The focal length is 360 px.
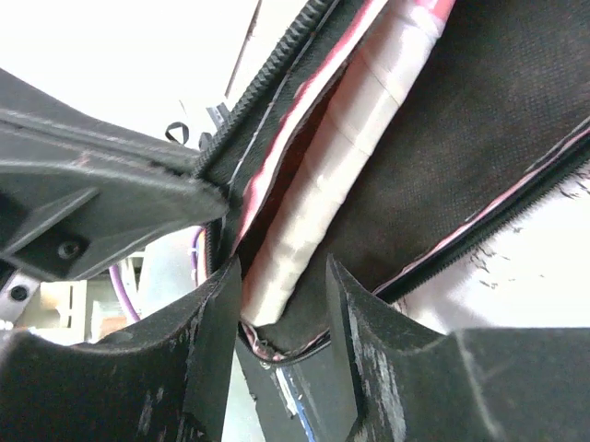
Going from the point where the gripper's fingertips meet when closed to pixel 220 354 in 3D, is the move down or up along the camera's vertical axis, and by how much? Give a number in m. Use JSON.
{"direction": "down", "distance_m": 0.022}

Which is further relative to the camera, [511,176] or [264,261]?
[264,261]

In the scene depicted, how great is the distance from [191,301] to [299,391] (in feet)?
0.585

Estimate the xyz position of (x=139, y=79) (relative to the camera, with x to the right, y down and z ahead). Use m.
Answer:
(-0.246, -0.224, 0.560)

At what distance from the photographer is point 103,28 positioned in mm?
502

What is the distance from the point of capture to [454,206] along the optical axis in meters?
0.142

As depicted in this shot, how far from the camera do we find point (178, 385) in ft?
0.244

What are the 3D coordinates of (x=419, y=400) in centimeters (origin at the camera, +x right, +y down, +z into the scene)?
(1.7, 2.5, 5.1)

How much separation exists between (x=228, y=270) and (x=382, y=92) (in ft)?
0.263

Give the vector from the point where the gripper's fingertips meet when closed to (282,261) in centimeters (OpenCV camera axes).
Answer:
(-0.1, -0.3, 1.3)

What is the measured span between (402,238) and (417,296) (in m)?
0.029

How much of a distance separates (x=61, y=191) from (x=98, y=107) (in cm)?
54.3

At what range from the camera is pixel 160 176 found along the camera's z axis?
0.096m

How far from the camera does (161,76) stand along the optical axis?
569 millimetres

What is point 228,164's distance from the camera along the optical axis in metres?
0.096

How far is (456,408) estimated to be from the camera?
4.0 cm

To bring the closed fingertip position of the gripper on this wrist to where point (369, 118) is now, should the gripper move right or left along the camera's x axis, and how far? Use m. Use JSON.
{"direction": "right", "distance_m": 0.031}

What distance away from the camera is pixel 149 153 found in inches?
3.89

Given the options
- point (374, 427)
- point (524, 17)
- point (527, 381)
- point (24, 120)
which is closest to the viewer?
point (527, 381)

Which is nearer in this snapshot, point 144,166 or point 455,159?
point 144,166

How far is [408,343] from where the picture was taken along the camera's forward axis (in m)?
0.068

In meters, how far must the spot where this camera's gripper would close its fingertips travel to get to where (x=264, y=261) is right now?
0.021

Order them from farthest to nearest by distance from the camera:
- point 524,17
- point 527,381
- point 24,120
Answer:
point 524,17 → point 24,120 → point 527,381

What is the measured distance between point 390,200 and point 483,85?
0.059m

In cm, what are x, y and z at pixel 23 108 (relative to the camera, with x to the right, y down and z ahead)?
(-7.6, -3.2, 9.9)

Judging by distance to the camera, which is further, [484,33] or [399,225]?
[399,225]

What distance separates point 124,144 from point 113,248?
0.143ft
